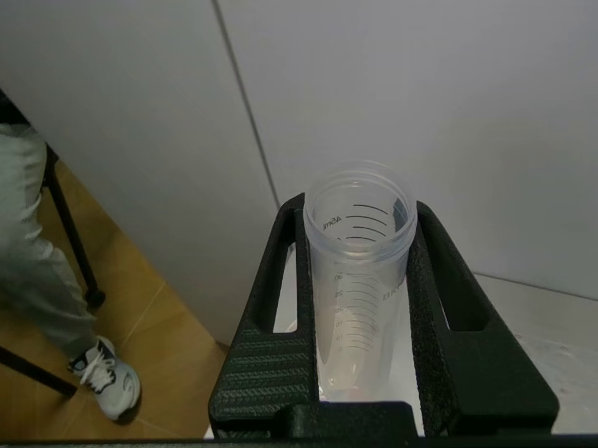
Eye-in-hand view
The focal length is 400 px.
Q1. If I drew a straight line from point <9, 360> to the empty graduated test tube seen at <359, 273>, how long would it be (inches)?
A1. ~49.8 in

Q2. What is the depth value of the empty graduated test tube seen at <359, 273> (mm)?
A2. 113 mm.

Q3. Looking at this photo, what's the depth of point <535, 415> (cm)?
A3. I'd say 6.1 cm.

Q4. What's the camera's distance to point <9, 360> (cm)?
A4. Maybe 107.1 cm.

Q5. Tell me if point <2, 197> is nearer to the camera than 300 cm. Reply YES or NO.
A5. YES

